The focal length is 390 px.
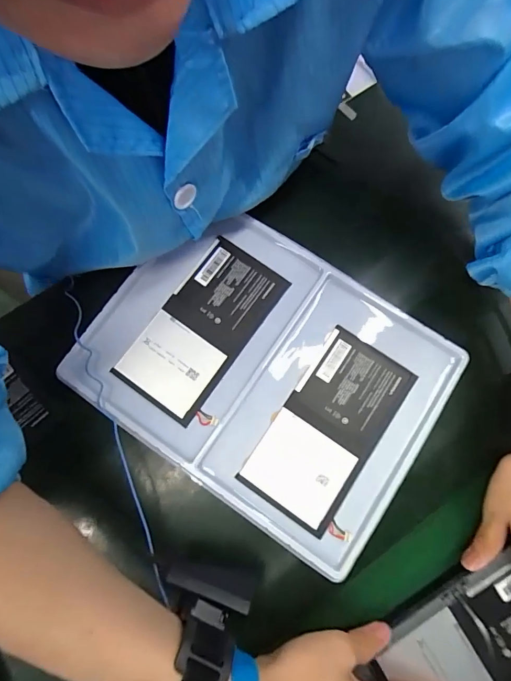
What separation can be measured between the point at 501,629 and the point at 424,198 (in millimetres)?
413

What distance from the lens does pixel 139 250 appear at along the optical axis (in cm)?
31.1

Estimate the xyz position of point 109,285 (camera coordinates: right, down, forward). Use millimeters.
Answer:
(-142, -54, 375)

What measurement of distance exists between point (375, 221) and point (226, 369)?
22.6 cm

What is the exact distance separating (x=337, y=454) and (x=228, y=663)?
17.5cm

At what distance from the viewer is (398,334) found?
1.226 feet

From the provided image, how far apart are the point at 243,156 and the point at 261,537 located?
1.089 ft

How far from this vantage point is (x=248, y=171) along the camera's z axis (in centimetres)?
32.7

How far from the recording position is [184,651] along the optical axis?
0.784ft

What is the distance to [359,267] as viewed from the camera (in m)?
0.41

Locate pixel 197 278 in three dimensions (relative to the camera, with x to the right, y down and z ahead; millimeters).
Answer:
(-59, -63, 389)

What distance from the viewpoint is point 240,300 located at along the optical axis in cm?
38.5

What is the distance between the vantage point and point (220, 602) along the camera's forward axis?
0.933ft

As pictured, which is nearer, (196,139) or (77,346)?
(196,139)

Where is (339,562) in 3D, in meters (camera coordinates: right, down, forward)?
(0.072, 0.189, 0.330)

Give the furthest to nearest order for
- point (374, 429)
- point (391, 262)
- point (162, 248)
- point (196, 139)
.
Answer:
point (391, 262) > point (374, 429) > point (162, 248) > point (196, 139)

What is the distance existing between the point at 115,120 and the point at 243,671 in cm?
33.7

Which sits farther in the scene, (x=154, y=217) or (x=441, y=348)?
(x=441, y=348)

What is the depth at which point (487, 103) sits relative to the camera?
246 millimetres

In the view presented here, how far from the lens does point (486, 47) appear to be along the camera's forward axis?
0.759ft

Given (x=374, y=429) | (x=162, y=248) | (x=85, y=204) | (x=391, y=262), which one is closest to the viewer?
(x=85, y=204)

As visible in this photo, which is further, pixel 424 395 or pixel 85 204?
pixel 424 395

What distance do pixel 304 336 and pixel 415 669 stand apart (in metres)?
0.29
